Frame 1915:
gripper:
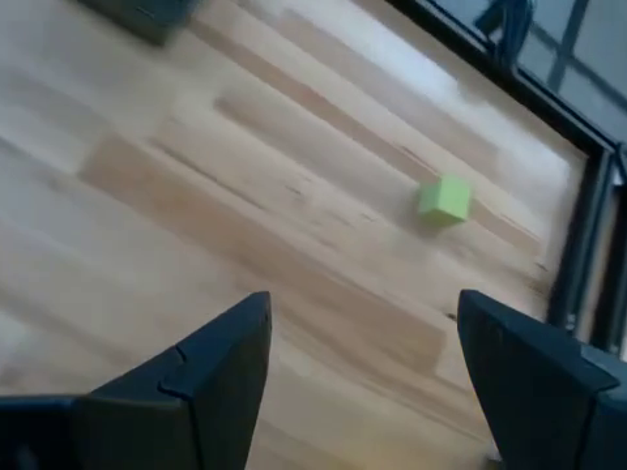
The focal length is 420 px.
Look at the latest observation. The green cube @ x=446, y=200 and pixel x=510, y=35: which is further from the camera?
It's pixel x=510, y=35.
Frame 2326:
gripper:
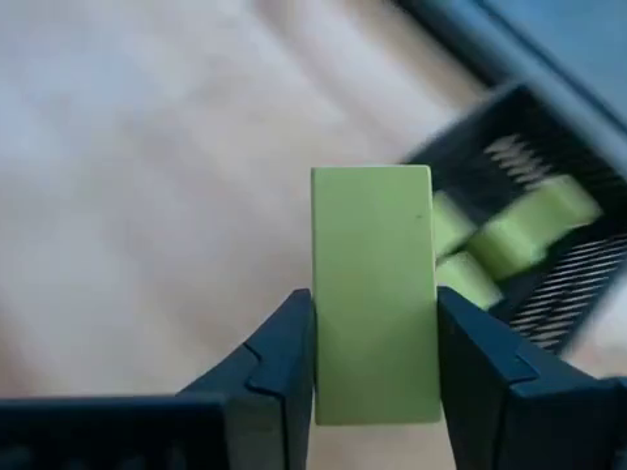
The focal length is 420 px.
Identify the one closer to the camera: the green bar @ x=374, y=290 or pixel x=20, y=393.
The green bar @ x=374, y=290 is in front.
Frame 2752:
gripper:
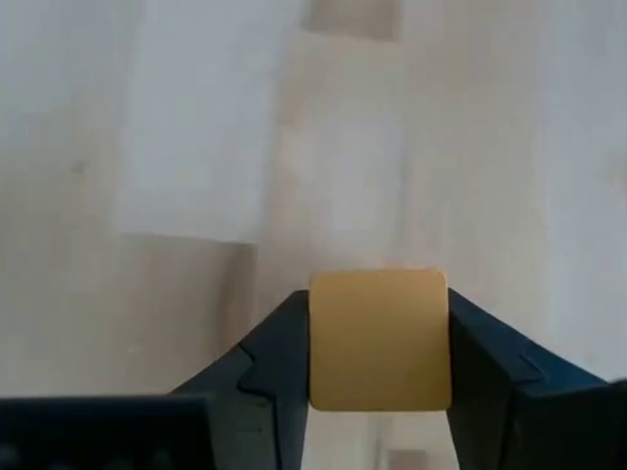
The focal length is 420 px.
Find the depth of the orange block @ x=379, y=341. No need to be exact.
Maybe 8 cm.
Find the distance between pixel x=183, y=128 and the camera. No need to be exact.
13 cm.
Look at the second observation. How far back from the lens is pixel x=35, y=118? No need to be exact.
Approximately 25 cm.
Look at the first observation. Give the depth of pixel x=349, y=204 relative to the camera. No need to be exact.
The depth is 33 cm.
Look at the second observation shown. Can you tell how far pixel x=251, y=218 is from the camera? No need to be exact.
Looks like 24 cm.
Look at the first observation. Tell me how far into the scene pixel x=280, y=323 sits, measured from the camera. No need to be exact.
About 30 cm from the camera.
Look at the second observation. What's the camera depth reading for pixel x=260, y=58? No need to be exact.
I'd say 29 cm.
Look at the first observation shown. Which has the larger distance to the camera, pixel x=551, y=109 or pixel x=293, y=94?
It's pixel x=551, y=109.
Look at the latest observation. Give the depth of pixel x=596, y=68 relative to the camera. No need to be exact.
Its depth is about 14 cm.
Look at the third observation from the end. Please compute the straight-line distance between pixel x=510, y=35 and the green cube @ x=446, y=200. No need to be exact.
About 21 cm apart.
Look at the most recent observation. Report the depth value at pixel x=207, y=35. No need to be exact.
Looks like 14 cm.
